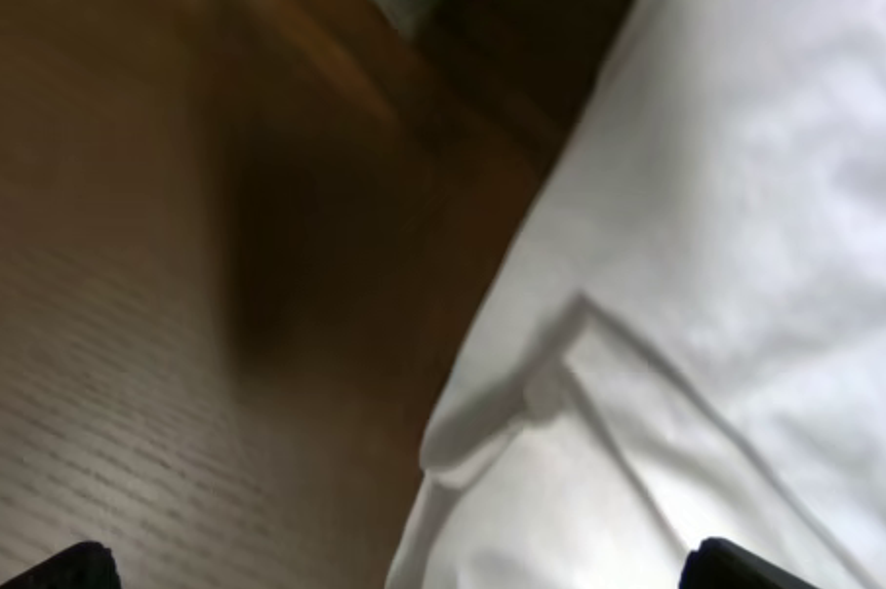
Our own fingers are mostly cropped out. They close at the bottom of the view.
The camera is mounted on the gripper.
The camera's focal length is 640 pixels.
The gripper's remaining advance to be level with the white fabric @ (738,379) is 5 inches.
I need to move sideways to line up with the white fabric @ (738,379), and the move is 5 inches to the right.
